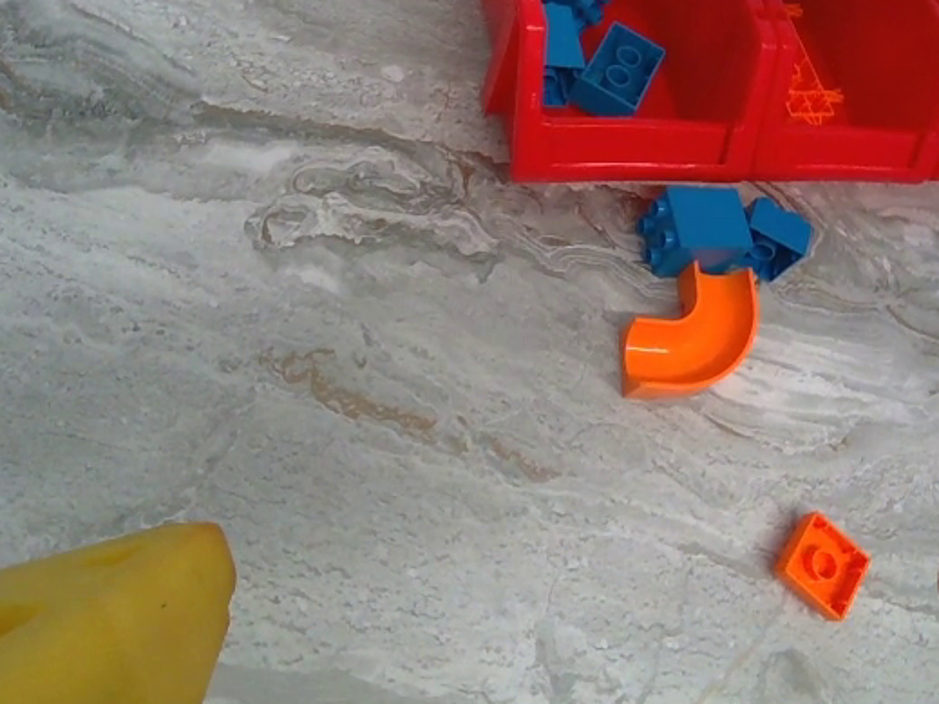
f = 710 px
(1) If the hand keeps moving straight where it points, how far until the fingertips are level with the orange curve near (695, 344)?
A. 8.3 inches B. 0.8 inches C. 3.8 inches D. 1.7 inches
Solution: A.
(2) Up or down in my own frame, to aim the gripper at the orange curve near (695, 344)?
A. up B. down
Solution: B.
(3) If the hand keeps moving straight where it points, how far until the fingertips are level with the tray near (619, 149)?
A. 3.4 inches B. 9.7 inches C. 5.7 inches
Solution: B.
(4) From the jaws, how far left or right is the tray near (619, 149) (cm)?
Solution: Right: 1.7 centimeters.
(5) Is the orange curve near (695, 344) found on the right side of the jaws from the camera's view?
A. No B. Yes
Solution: B.
